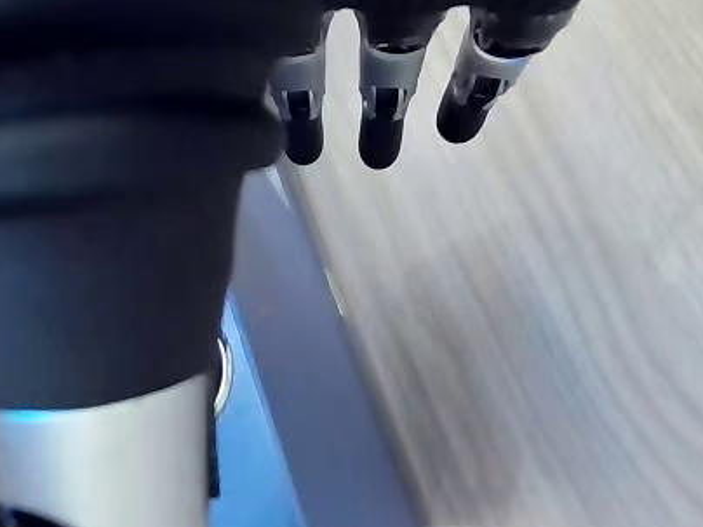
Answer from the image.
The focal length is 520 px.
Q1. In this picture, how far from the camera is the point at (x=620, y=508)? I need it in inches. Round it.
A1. 8in.

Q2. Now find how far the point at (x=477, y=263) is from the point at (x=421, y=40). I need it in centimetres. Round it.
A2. 15cm.

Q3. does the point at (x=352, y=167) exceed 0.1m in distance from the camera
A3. Yes.

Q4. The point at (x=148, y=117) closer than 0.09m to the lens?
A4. Yes.

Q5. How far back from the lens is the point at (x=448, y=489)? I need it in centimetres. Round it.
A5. 31cm.

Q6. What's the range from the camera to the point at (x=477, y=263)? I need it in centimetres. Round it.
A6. 25cm.

